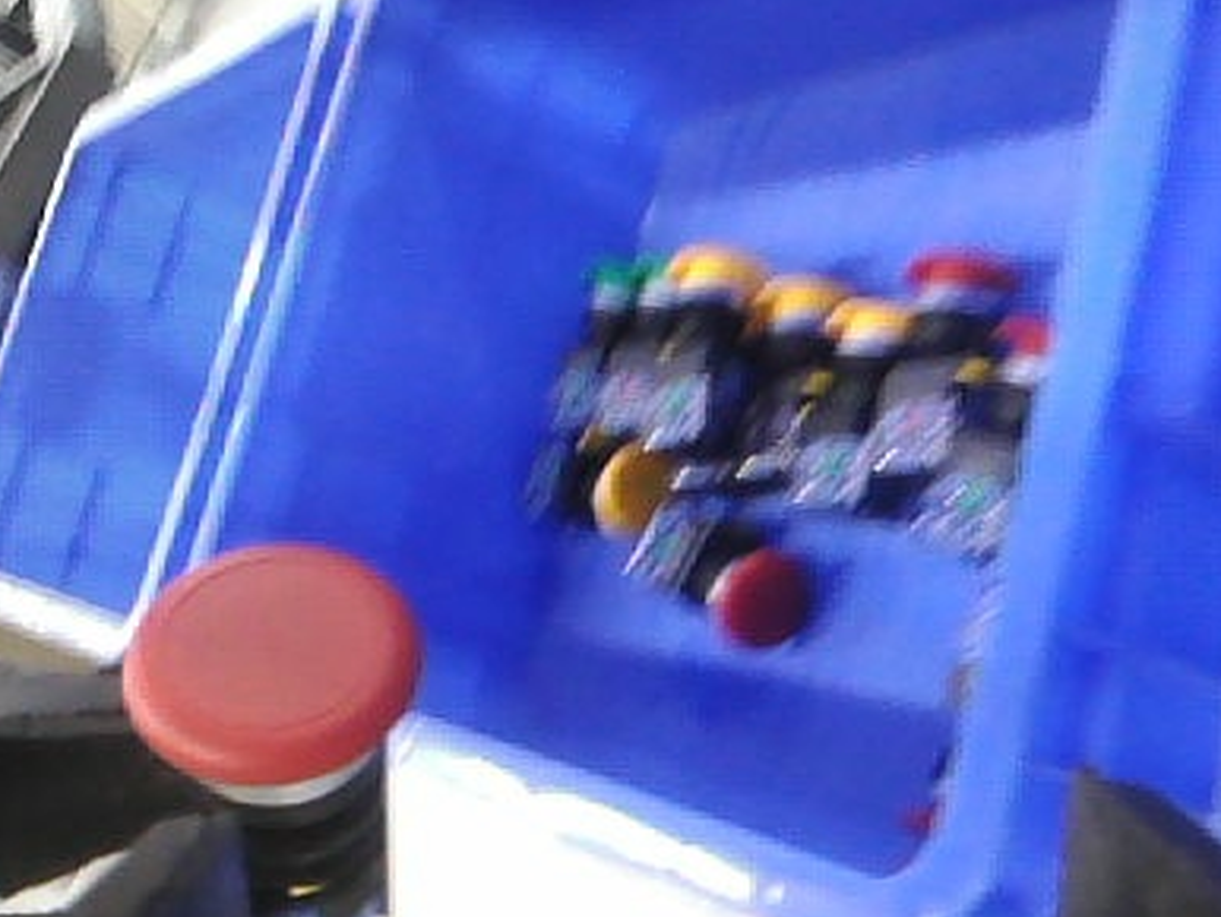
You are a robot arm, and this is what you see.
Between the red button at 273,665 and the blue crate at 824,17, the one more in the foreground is the red button.
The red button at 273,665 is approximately 3.9cm in width.
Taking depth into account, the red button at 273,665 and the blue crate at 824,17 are 45.8cm apart.
